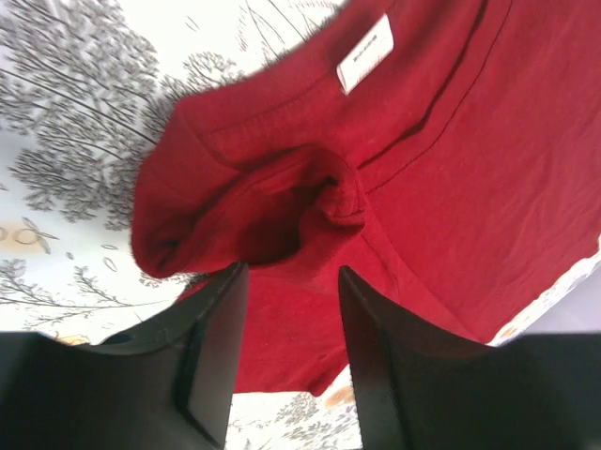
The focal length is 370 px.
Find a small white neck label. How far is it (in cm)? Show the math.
Pixel: (377, 44)
Edges: (340, 80), (390, 30)
Span in the image = sqrt((390 - 340)**2 + (80 - 30)**2) = 71 px
Real span ~ 2.6 cm
Depth = focal length * real span / span in the image = 370 * 2.6 / 71 = 13.5 cm
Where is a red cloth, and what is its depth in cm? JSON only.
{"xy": [445, 180], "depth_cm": 23.8}
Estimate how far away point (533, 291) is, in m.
0.570
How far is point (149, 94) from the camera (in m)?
0.121
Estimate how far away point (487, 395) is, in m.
0.042
